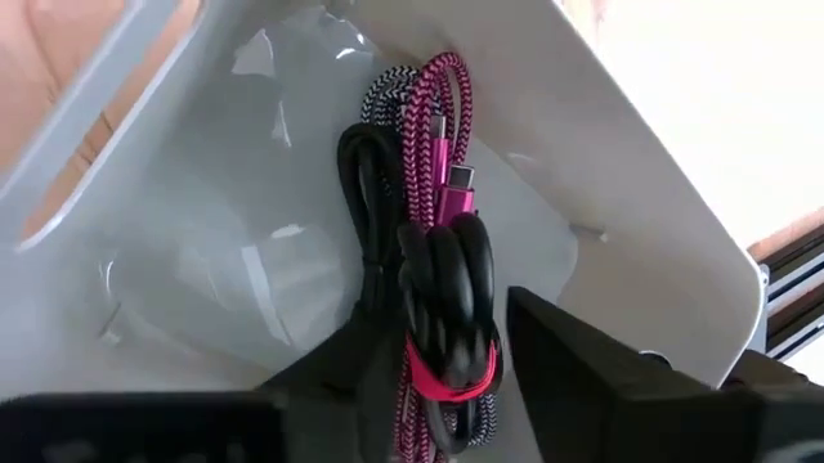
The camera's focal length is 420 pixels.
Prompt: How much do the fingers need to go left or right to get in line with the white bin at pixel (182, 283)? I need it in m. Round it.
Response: 0.10 to the left

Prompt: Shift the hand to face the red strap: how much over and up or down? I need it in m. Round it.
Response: 0.01 to the left and 0.02 down

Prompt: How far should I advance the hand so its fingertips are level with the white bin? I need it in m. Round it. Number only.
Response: 0.04

